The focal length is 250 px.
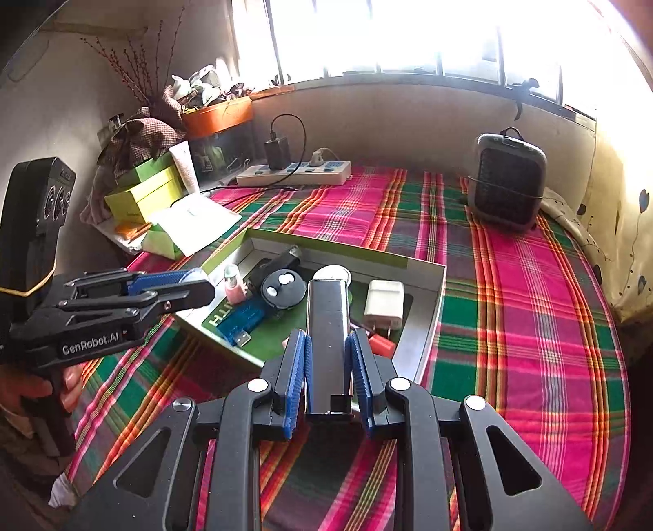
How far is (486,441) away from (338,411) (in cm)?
6.7

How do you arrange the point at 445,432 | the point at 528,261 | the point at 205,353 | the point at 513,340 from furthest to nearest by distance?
the point at 528,261 > the point at 205,353 > the point at 513,340 > the point at 445,432

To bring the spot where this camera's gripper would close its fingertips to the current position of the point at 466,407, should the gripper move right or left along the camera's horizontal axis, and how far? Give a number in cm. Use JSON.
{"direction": "right", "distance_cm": 4.4}

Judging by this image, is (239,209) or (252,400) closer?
(252,400)

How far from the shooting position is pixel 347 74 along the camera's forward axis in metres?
0.463

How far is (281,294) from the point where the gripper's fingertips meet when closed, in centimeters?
12.1

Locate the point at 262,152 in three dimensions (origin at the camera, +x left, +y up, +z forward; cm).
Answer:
(19.6, 38.3, 70.4)

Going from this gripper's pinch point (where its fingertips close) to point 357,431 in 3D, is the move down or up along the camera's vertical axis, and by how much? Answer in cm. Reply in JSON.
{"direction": "down", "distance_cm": 7.6}

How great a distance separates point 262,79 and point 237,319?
0.717 m

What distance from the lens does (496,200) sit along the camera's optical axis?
0.949ft

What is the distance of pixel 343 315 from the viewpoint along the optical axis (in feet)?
0.426

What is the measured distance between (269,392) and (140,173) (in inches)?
25.66

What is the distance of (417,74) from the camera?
0.385 m

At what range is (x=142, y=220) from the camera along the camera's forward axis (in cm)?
50.5

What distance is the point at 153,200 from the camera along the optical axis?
507mm

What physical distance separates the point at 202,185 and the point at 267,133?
24.7cm

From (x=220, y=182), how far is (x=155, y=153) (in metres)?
0.206

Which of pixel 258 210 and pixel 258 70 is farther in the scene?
pixel 258 70

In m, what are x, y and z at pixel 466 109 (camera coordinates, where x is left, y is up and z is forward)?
(-0.296, 0.345, 0.379)

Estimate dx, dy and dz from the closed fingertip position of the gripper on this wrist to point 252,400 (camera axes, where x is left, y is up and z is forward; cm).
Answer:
(2.4, -0.4, -5.8)

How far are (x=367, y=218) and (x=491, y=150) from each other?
0.697 ft

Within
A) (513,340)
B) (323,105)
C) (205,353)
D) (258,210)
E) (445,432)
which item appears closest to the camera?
(445,432)

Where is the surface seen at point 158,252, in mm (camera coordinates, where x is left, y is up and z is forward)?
(273, 36, 345)

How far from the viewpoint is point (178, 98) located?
49.6 cm

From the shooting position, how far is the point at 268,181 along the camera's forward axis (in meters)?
0.508

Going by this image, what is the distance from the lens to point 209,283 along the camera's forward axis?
16.2 cm

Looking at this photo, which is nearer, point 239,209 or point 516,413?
point 516,413
